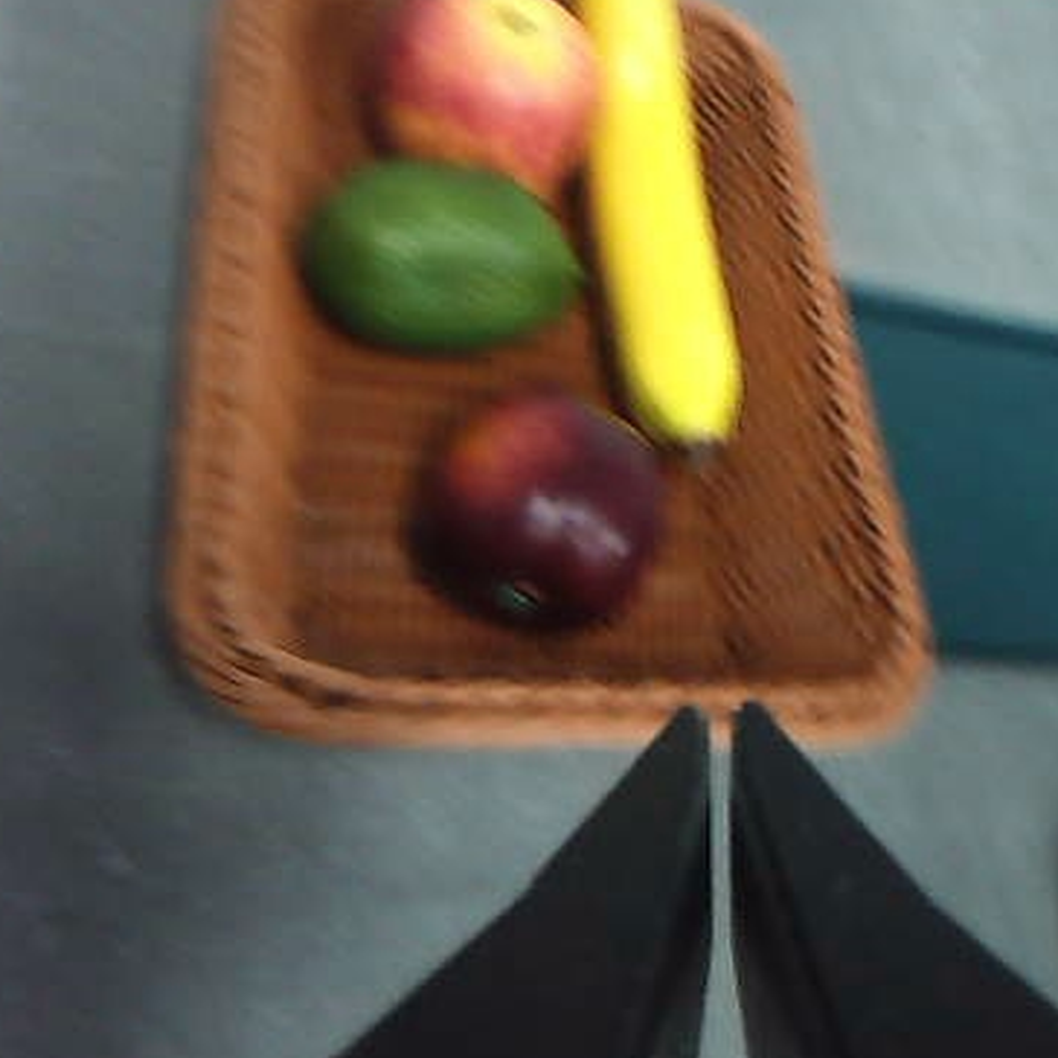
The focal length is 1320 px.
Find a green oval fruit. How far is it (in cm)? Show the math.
Position in the image: (443, 254)
Edges: (303, 257), (576, 257)
Apparent size = 576 - 303 = 273 px
Actual size: about 7.8 cm
Distance = focal length * actual size / apparent size = 1320 * 7.8 / 273 = 37.7 cm
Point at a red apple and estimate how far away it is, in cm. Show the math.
Position in the image: (483, 71)
Edges: (388, 40), (587, 104)
Apparent size = sqrt((587 - 388)^2 + (104 - 40)^2) = 209 px
Actual size: about 6.3 cm
Distance = focal length * actual size / apparent size = 1320 * 6.3 / 209 = 39.8 cm
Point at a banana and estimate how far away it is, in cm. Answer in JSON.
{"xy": [649, 210], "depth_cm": 42.4}
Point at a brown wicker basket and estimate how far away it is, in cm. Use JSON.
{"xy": [297, 486], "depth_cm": 36.0}
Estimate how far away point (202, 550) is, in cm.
28.7
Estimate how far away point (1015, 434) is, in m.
0.527
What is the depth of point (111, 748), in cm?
31.4
